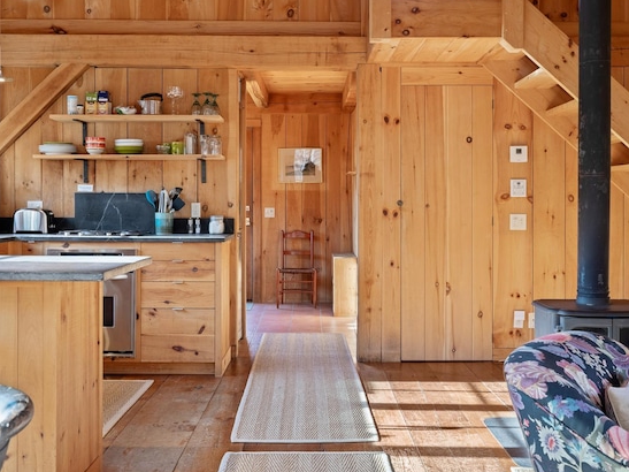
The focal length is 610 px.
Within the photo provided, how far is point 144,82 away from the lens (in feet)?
15.2

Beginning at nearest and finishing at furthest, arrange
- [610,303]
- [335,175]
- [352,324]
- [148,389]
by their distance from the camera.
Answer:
[610,303], [148,389], [352,324], [335,175]

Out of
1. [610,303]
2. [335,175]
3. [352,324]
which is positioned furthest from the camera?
[335,175]

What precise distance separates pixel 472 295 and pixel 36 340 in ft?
10.7

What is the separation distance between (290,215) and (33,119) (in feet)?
11.7

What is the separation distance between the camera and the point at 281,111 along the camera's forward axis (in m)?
7.50

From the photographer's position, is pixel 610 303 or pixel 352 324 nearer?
pixel 610 303

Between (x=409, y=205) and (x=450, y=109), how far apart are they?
0.76 meters

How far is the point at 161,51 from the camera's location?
4.54m

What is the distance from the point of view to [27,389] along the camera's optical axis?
2086mm

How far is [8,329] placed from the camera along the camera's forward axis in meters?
2.09

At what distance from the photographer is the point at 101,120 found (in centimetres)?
450

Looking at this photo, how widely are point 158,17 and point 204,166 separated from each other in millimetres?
1187

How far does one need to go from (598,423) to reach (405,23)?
2.97m

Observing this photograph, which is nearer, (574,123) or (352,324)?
(574,123)

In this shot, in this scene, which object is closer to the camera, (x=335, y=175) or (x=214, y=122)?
(x=214, y=122)

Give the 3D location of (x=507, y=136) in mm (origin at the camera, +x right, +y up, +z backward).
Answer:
(1429, 736, -4530)

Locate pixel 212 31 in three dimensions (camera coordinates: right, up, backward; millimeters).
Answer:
(-779, 1554, -4644)

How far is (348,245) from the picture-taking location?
7.53 meters

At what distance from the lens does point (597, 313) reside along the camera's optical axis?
2829 millimetres

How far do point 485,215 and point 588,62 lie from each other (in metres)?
1.74

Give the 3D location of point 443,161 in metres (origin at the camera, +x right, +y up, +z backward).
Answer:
(0.96, 0.55, -4.54)

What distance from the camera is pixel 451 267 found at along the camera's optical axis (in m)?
4.55
